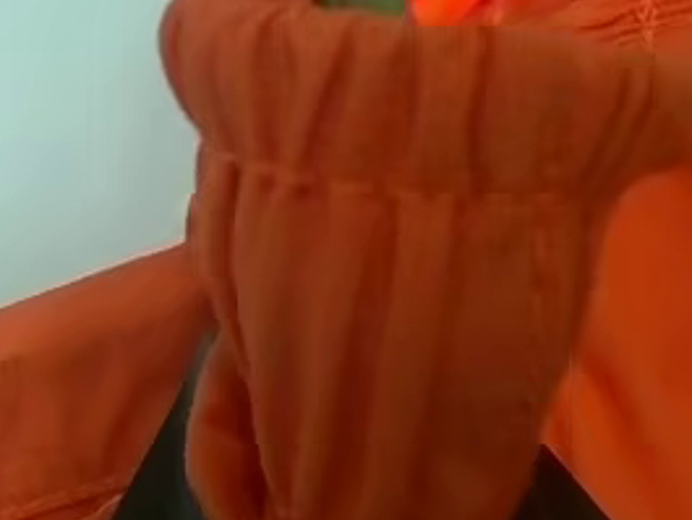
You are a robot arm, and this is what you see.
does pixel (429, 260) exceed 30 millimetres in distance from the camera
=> Yes
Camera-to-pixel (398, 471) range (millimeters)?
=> 58
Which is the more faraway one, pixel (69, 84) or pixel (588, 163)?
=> pixel (69, 84)
